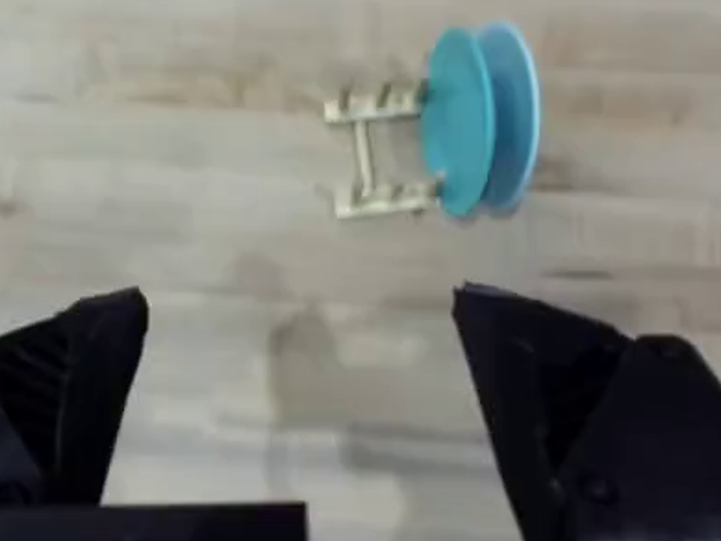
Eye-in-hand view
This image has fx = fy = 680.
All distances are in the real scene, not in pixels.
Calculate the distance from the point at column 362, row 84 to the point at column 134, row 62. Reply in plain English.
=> That's roughly 16.8 cm.
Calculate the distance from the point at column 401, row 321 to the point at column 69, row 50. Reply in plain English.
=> That's roughly 31.4 cm.
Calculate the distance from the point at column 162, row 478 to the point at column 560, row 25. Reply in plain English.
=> That's roughly 42.7 cm.
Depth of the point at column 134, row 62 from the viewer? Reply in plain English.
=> It's 48.3 cm away.
